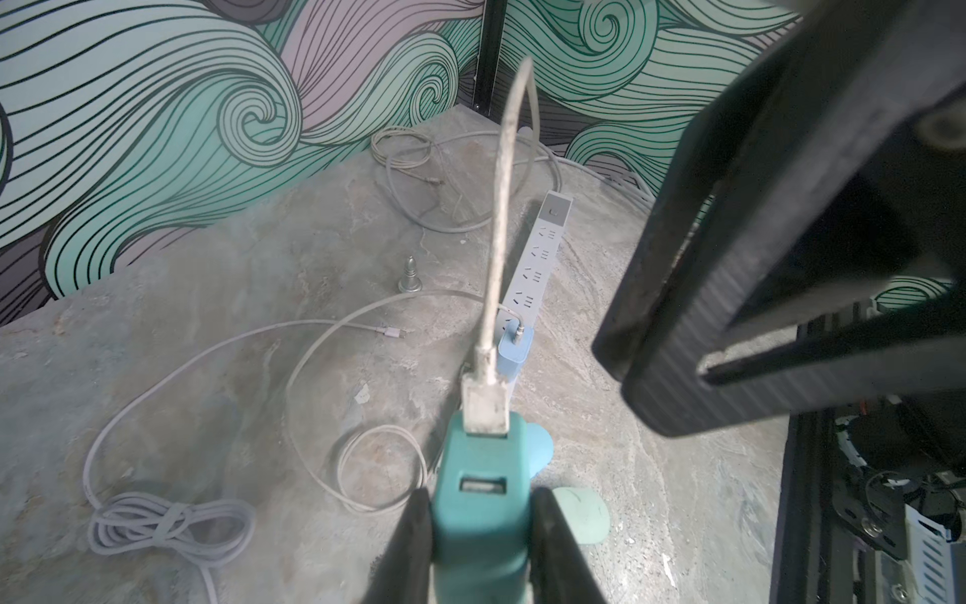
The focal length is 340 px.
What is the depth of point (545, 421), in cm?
35.8
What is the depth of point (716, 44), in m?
0.509
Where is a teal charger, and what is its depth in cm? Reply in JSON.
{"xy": [481, 500], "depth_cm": 7.9}
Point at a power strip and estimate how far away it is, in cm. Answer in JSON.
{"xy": [538, 260], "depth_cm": 44.5}
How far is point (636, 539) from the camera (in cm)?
30.9
